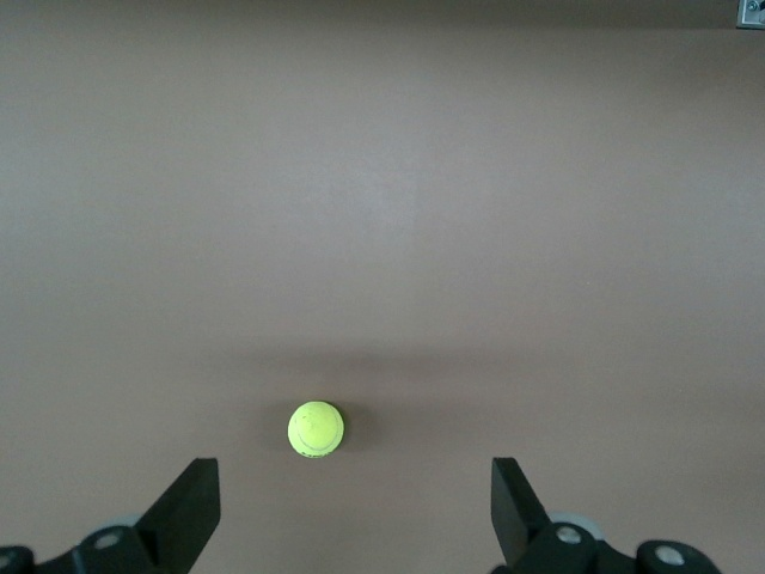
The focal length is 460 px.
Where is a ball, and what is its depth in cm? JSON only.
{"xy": [314, 431], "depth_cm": 53.4}
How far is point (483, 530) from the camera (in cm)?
60.0
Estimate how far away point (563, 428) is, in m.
0.592
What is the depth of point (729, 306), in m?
0.583
